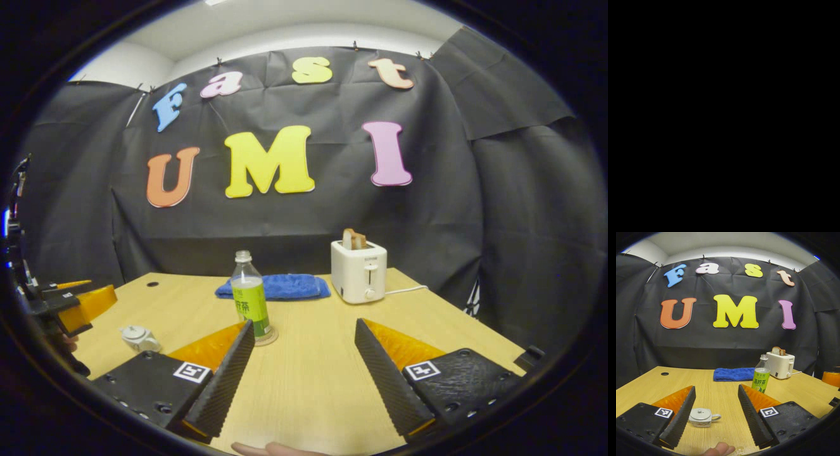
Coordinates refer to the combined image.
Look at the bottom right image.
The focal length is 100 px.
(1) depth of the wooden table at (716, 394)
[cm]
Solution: 37.4cm
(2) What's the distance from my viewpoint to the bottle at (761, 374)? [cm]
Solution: 30.4cm
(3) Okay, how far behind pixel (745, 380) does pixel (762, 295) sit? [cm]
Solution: 21.0cm
